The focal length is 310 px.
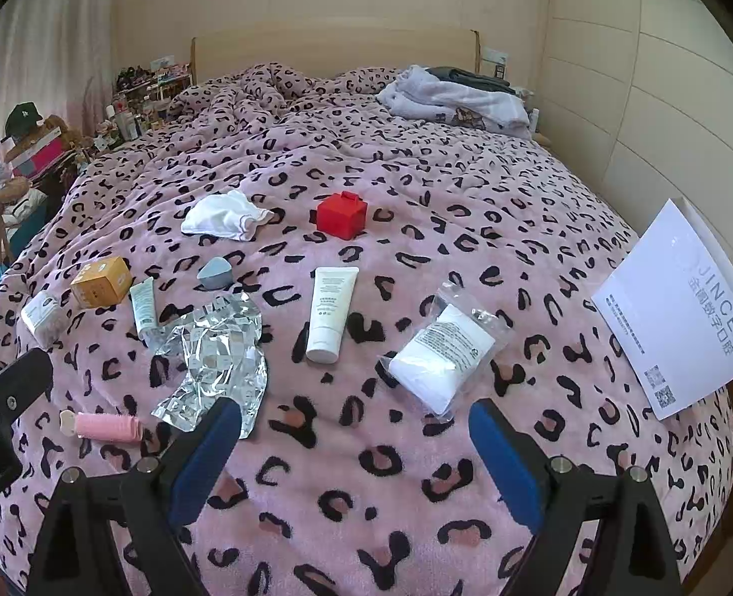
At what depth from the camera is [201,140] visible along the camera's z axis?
0.709 metres

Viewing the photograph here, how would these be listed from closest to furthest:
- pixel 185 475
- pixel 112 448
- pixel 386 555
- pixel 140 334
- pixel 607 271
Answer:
pixel 185 475 → pixel 386 555 → pixel 112 448 → pixel 140 334 → pixel 607 271

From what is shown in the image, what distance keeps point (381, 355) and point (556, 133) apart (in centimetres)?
182.5

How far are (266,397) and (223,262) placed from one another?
17.6 centimetres

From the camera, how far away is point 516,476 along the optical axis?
67 mm

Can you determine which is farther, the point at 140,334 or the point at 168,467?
the point at 140,334

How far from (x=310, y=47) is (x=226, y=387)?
1740 mm

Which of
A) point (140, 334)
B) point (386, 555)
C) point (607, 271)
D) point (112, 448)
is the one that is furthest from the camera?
point (607, 271)

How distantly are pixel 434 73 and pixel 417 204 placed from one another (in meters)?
0.791

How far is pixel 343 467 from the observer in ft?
0.702

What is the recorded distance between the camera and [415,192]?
47.5 centimetres

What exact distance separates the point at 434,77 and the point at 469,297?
35.79 inches

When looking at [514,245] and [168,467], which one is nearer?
[168,467]

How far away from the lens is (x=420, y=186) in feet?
1.593

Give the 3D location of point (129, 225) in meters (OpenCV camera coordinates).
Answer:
(-0.390, -0.126, 0.393)

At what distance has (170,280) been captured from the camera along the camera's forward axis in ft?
1.098

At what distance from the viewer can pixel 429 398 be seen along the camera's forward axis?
0.756 ft

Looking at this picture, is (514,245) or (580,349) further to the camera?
(514,245)

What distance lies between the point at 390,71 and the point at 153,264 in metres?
1.265

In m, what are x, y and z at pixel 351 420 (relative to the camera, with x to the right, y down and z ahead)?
(-0.012, 0.100, 0.239)

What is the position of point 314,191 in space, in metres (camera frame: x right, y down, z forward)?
(-0.082, -0.171, 0.468)

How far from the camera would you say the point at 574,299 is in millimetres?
325

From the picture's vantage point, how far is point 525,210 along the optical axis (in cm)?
47.7
